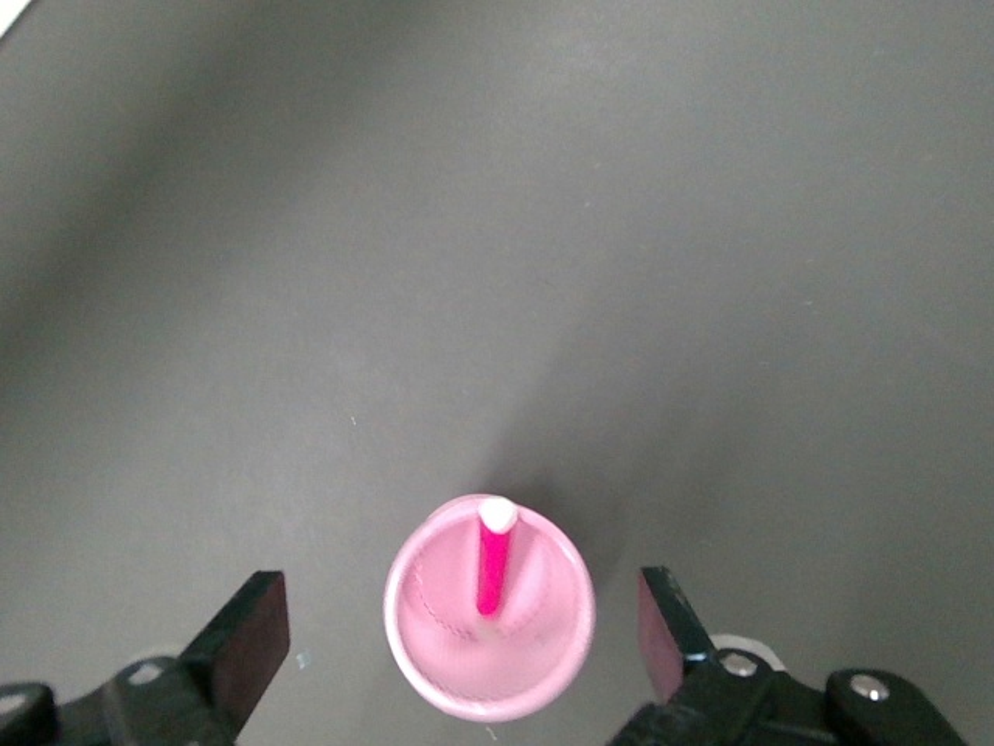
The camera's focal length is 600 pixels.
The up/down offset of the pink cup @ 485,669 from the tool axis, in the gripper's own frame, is 0.088 metres down.
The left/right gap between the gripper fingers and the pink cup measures 0.002 metres right.
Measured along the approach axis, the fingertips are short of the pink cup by 0.117 metres.
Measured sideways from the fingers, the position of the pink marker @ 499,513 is 0.009 metres right.
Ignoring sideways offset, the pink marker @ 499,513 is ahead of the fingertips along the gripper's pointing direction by 0.084 metres.
